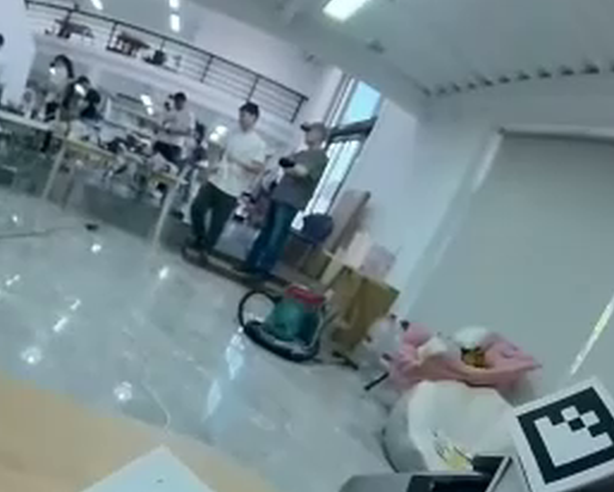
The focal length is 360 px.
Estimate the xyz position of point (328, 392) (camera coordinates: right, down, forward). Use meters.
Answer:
(0.175, 0.897, 2.253)

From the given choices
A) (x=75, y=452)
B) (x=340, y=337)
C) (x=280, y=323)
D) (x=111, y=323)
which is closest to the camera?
(x=75, y=452)

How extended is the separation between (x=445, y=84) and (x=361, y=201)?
1.606 meters

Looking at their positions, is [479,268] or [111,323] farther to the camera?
[479,268]

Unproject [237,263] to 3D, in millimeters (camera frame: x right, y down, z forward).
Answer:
(-711, 176, 3885)

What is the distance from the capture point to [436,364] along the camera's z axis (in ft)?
7.248

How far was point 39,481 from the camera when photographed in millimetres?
251

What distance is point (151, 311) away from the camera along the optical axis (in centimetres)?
196.4

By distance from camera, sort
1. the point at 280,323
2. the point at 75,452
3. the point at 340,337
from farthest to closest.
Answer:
the point at 340,337 > the point at 280,323 > the point at 75,452

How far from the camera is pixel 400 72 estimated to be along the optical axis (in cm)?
438.7

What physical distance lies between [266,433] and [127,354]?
0.707 m

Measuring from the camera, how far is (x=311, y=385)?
2.205 metres

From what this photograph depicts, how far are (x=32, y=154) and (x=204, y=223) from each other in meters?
1.989

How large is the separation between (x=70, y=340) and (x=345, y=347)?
7.933ft

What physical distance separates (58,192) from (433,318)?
154.71 inches

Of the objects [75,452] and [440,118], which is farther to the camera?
[440,118]

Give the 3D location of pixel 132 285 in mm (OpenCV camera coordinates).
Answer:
(-1105, 223, 2180)

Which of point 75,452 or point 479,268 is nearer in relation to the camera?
point 75,452

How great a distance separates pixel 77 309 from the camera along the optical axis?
152.0 centimetres

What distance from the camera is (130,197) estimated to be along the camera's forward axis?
355.6 centimetres

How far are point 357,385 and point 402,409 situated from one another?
2.386 ft

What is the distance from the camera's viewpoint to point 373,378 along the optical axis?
9.753ft

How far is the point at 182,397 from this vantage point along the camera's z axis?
1330mm
